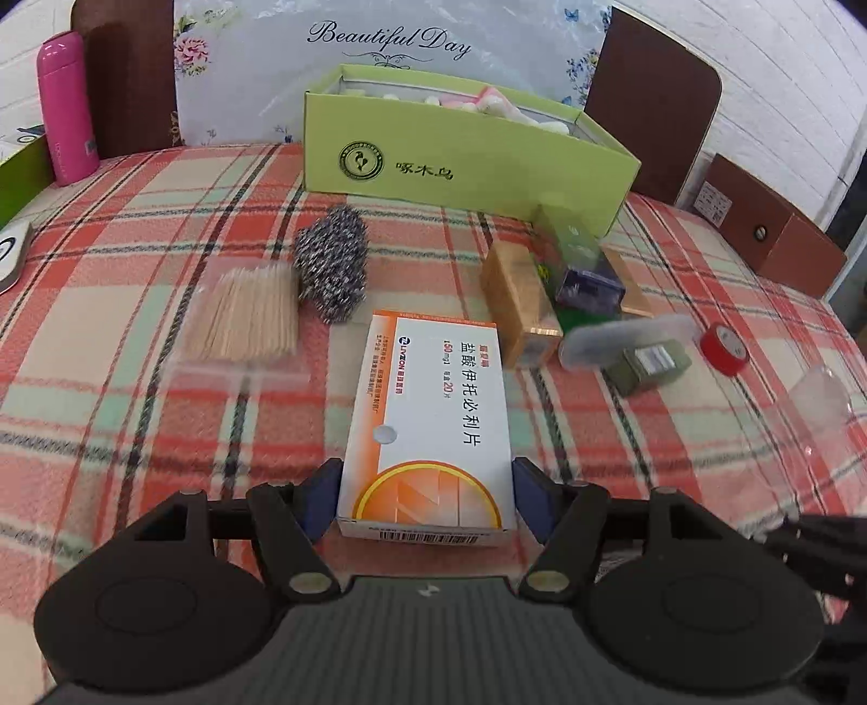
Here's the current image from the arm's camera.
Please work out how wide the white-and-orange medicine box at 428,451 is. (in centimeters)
Roughly 6.0 cm.

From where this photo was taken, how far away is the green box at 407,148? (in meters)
0.276 m or so.

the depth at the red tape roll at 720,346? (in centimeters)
The red tape roll at 720,346 sits about 26.0 cm away.

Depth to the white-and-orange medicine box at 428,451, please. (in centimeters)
I'd say 14.3 cm.

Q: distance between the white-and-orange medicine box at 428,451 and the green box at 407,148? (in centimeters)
~23.8 cm

